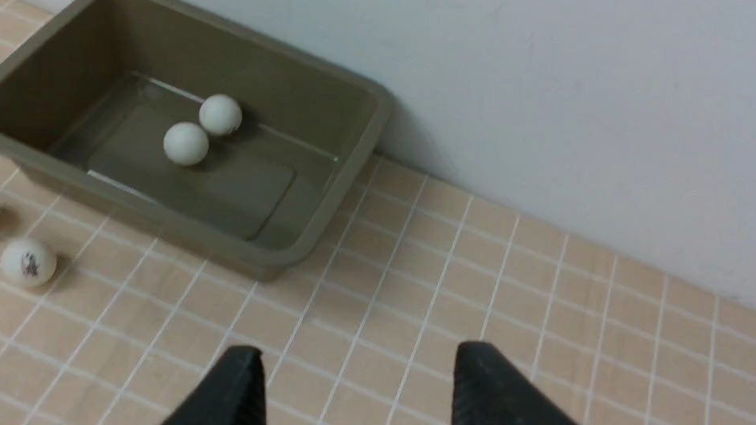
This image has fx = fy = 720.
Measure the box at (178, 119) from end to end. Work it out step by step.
True span ≈ 30.4 cm
Edges: (15, 51), (347, 191)
Span in pixels = √((347 − 15)² + (191 − 51)²) = 360 px
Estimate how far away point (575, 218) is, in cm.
68.1
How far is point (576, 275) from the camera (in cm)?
66.2
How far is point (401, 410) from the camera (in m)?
0.560
